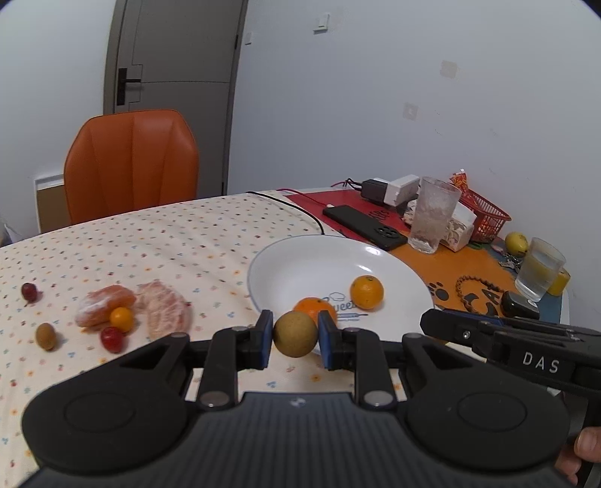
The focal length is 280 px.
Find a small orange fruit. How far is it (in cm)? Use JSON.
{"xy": [366, 288], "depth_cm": 29.8}
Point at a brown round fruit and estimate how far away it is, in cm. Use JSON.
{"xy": [295, 331], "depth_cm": 13.5}
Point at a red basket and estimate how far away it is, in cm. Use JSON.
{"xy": [489, 221], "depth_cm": 52.5}
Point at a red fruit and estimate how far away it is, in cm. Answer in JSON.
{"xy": [111, 338], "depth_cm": 20.5}
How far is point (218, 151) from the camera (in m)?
1.861
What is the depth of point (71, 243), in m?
0.340
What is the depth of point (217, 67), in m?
1.516
